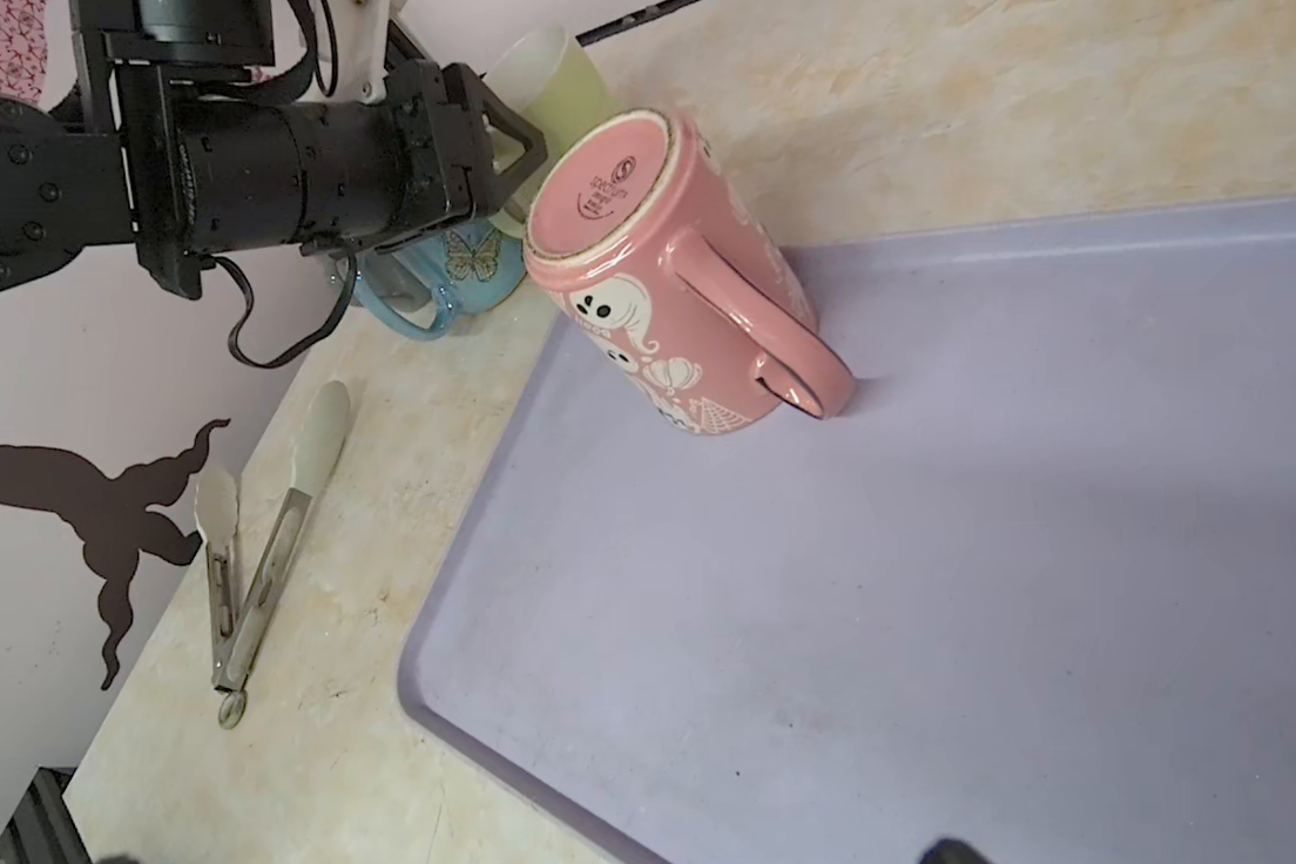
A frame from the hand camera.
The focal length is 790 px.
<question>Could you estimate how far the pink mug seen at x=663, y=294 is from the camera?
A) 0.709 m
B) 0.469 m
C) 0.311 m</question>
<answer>C) 0.311 m</answer>
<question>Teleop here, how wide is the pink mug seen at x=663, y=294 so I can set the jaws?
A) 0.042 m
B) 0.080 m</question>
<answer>B) 0.080 m</answer>
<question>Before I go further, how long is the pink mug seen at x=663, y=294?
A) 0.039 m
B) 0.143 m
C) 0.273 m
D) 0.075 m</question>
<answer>B) 0.143 m</answer>
